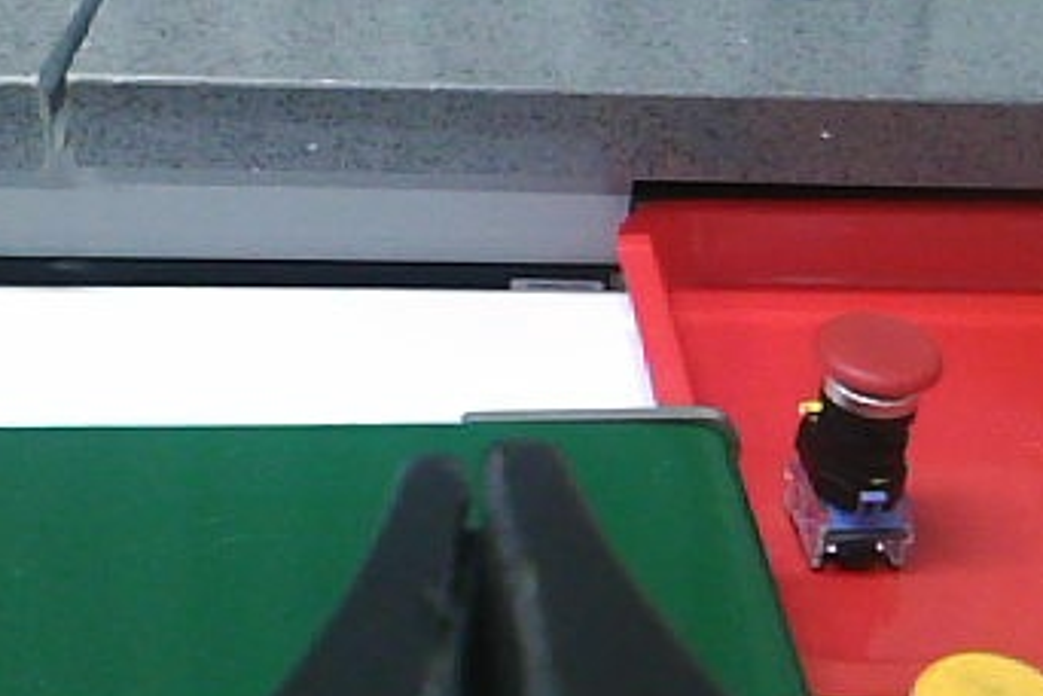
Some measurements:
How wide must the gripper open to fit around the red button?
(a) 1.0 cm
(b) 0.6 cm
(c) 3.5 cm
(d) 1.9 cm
(c) 3.5 cm
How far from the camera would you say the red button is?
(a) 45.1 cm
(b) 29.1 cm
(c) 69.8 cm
(a) 45.1 cm
